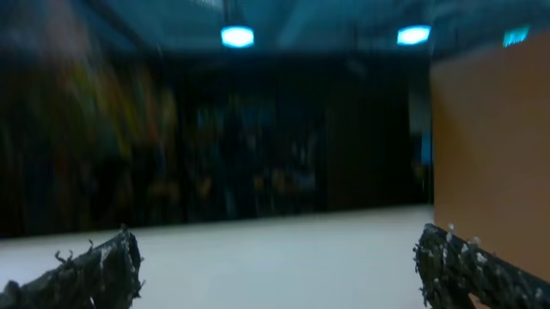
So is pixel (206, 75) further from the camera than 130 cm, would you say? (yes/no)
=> no
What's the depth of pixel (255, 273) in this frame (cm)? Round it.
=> approx. 67 cm
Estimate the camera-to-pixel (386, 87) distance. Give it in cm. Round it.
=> approx. 80 cm
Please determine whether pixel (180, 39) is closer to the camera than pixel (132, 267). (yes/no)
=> no
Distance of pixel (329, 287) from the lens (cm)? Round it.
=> approx. 68 cm
